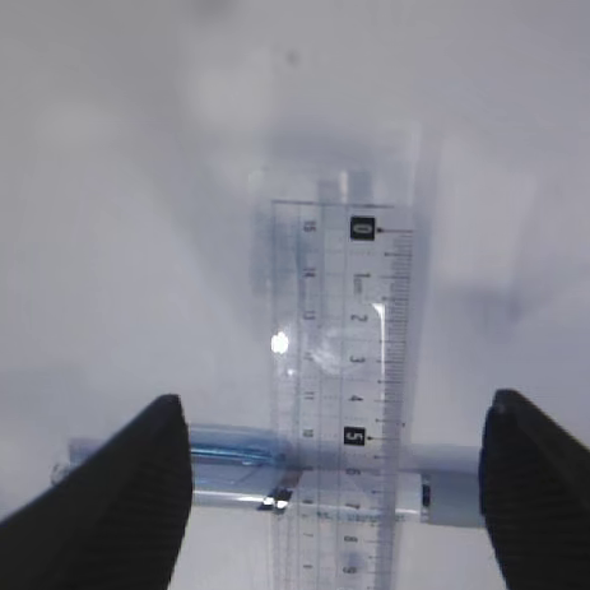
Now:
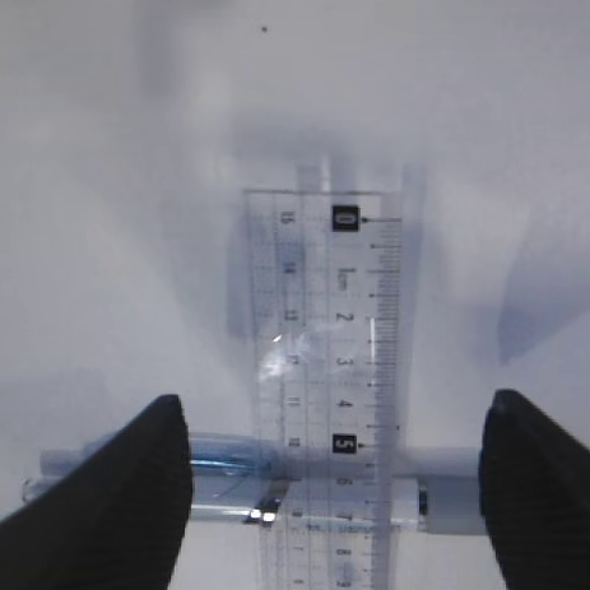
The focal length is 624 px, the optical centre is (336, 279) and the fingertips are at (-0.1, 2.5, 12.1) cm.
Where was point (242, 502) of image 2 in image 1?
[257, 490]
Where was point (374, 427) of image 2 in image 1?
[382, 421]
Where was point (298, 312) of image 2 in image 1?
[316, 313]
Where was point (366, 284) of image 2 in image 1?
[379, 289]
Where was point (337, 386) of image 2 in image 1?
[349, 381]
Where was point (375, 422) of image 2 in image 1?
[383, 416]
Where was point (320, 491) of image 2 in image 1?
[330, 480]
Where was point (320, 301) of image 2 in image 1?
[336, 303]
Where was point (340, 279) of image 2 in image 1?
[356, 283]
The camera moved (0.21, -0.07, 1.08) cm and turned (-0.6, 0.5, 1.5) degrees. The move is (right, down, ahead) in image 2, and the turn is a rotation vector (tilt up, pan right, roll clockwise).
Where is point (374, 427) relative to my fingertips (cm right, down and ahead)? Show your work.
In image 1: (382, 421)
Lens distortion: small
With the camera's turn undone = (382, 421) rotated by (0.6, -0.5, -1.5) degrees = (380, 413)
Parallax in y = 413 − 427 = -14 px
Pixels from centre = 413 − 279 = 134 px
Depth = (focal length × move down − pixels from centre × move ahead) / parallax = (624 × (-0.07) − 134 × 1.08) / (-14) = (-43.68 − 144.72) / (-14) = -188.4 / (-14) = 13.5 cm
Right of the camera = (x − centre x) × depth / focal length = (374 − 336) × 13.5 / 624 = 0.8 cm
Down from the camera = (y − centre y) × depth / focal length = (427 − 279) × 13.5 / 624 = 3.2 cm
Offset = (right, down, depth) − fingertips = (0.8, 3.2, 13.5) − (-0.1, 2.5, 12.1) = (0.9, 0.7, 1.4) cm
Is that point where the fingertips would close? maybe
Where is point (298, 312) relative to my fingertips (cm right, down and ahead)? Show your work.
In image 1: (316, 313)
Lens distortion: small
With the camera's turn undone = (316, 313) rotated by (0.6, -0.5, -1.5) degrees = (311, 307)
Parallax in x = 311 − 298 = 13 px
Pixels from centre = 311 − 336 = -25 px
Depth = (focal length × move right − pixels from centre × move ahead) / parallax = (624 × 0.21 − (-25) × 1.08) / 13 = (131.04 − (-27)) / 13 = 158.04 / 13 = 12.2 cm
Right of the camera = (x − centre x) × depth / focal length = (298 − 336) × 12.2 / 624 = -0.7 cm
Down from the camera = (y − centre y) × depth / focal length = (312 − 279) × 12.2 / 624 = 0.6 cm
Offset = (right, down, depth) − fingertips = (-0.7, 0.6, 12.2) − (-0.1, 2.5, 12.1) = (-0.6, -1.9, 0.1) cm
Is that point where the fingertips would close? maybe
